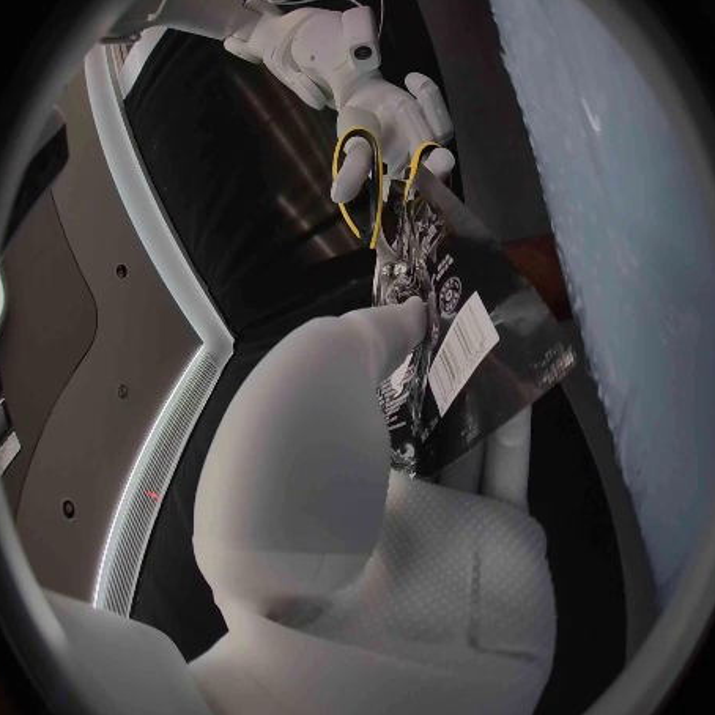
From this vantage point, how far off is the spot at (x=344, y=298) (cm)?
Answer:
112
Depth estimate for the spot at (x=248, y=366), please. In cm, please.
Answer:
121
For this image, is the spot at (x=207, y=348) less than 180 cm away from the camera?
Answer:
Yep
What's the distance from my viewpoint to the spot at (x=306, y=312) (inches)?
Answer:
47
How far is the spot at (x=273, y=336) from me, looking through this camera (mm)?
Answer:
1267
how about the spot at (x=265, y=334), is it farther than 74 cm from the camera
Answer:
Yep
